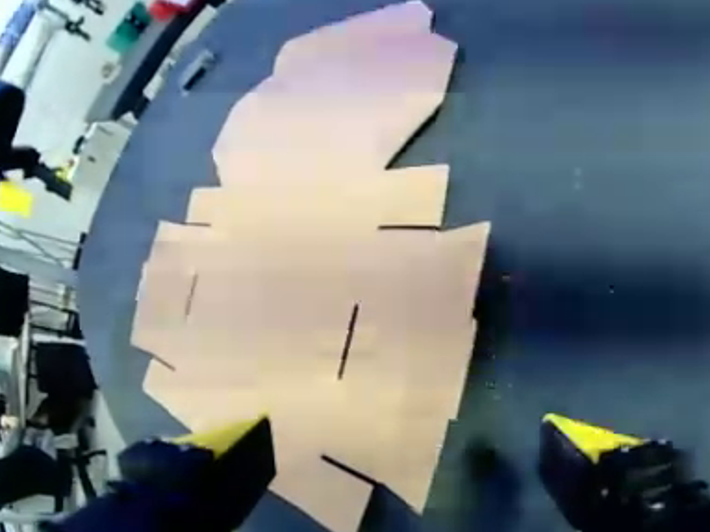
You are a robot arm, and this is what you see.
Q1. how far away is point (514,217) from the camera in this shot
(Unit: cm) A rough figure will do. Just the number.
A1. 19

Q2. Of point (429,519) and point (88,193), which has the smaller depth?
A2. point (429,519)

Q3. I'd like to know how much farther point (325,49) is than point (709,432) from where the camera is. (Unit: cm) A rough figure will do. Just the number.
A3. 25

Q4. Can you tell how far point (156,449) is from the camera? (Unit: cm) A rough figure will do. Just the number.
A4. 8

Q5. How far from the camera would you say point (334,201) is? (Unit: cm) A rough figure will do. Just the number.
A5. 27

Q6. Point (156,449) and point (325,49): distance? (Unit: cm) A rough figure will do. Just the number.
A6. 38

